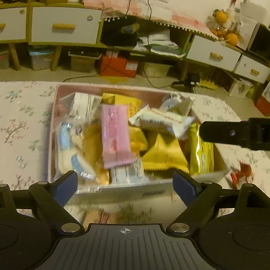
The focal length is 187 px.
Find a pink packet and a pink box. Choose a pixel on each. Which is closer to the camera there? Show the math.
Pink packet: pixel (114, 139), depth ≈ 22.6 cm
Pink box: pixel (85, 88), depth ≈ 31.7 cm
Comparison: 22.6 < 31.7
Closer to the camera: pink packet
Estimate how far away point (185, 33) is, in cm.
99.2
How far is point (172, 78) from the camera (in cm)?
124.7
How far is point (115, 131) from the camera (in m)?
0.232
